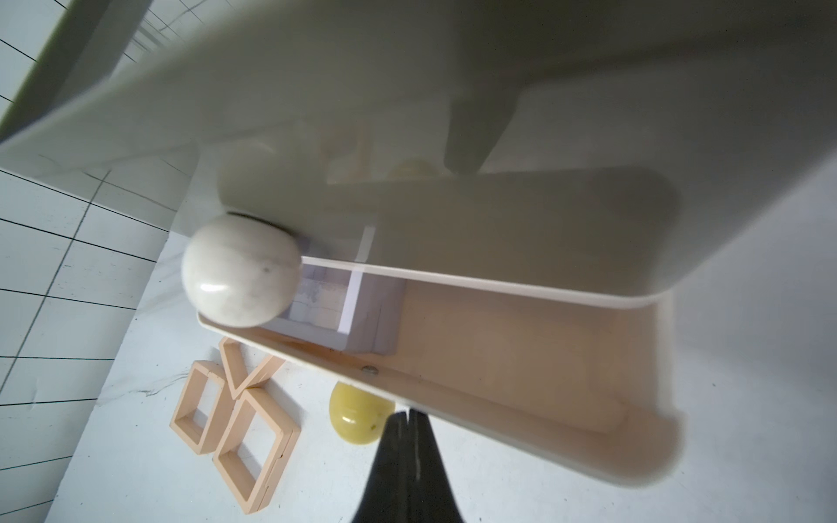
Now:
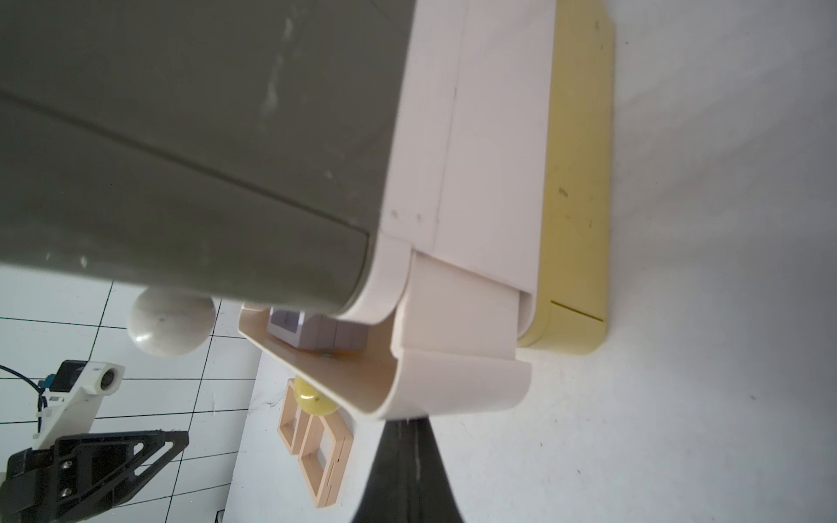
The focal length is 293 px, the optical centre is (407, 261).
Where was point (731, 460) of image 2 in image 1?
[698, 428]
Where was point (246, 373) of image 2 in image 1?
[98, 351]
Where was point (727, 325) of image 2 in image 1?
[701, 333]
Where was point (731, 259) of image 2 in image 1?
[705, 286]
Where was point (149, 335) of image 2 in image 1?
[242, 291]
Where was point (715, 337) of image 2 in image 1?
[692, 341]
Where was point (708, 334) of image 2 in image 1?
[687, 338]
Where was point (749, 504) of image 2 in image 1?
[709, 458]
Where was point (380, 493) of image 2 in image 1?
on the gripper
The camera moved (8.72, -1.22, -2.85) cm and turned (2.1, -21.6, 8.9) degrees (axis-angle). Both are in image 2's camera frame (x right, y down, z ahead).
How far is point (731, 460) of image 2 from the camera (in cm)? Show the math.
Same point in image 1: (698, 428)
Lens distortion: small, but non-square pixels can throw off triangulation
Depth by eye ~ 11.0 cm
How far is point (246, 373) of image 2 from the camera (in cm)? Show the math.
Same point in image 1: (98, 351)
Lens distortion: small
With the camera's turn undone = (98, 351) rotated by (-2.1, 21.6, -8.9) degrees = (281, 369)
Shift in x = 281 - 246 = 35 px
Pixels from centre = 281 - 407 = -126 px
Depth = (focal length * move right - pixels from centre * move ahead) / shift = (293 * 8.72 - (-126) * (-2.85)) / 35 = (2554.96 - 359.1) / 35 = 2195.86 / 35 = 62.7 cm
